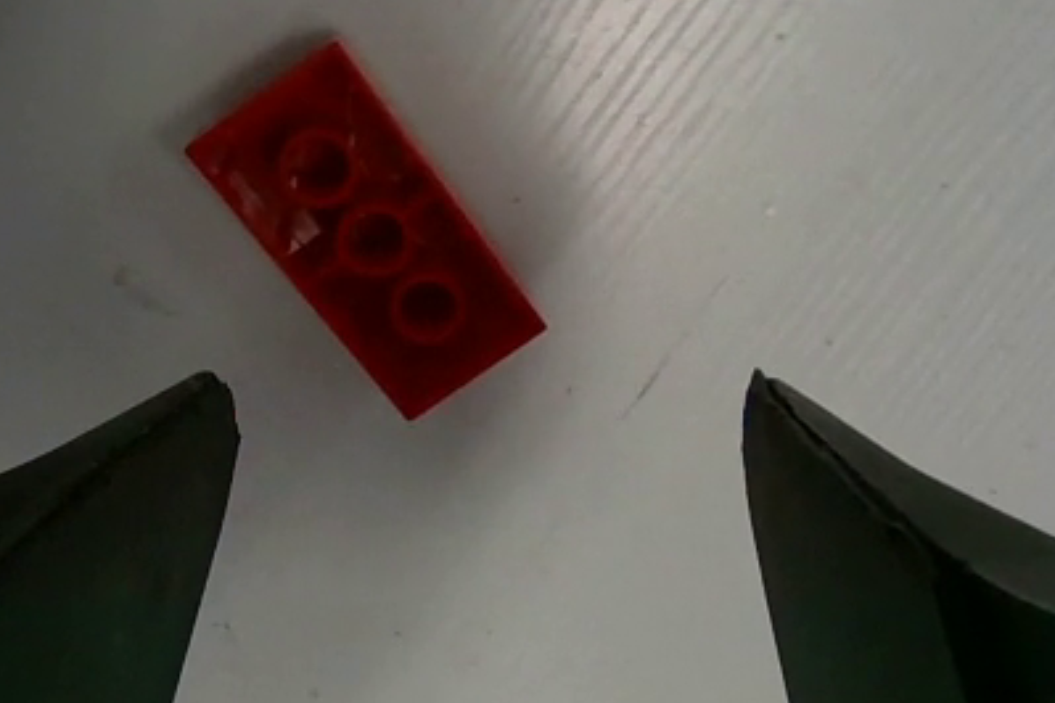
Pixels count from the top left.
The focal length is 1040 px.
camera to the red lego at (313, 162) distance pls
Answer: ~18.0 cm
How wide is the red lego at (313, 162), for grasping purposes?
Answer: ~3.1 cm
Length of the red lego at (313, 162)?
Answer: ~6.3 cm
